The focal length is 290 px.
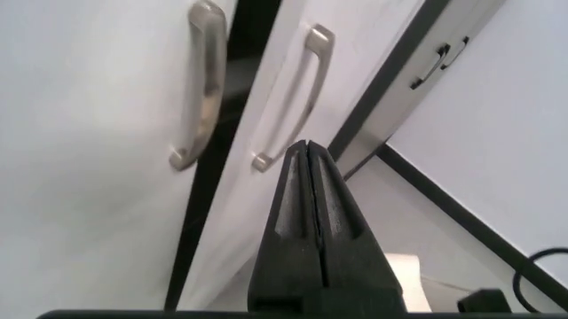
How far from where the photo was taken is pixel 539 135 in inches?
34.48

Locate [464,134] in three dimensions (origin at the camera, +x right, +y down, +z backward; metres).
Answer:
(0.639, -0.098, -0.993)

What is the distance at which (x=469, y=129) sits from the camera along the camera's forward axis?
38.57 inches

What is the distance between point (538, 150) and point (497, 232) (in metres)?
0.351

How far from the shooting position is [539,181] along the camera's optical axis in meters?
0.926

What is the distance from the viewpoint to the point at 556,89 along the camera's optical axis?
0.811 m

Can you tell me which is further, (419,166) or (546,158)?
(419,166)

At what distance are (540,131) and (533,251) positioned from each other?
46.0 cm

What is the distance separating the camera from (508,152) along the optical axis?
0.940 meters

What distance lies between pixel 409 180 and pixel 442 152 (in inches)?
6.76

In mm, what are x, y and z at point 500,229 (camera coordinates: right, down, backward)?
(819, 250, -1060)

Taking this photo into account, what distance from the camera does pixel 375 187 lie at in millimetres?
1129

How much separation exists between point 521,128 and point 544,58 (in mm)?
209

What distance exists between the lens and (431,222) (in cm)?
112.0

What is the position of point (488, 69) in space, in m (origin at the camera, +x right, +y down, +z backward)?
(0.641, -0.286, -0.877)

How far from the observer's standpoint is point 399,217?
1.082 metres

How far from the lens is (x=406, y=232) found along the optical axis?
3.451ft

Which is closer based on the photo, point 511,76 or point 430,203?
point 511,76

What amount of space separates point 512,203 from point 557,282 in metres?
0.334

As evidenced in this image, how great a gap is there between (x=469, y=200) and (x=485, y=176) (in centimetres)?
11.8

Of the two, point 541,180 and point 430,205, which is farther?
point 430,205
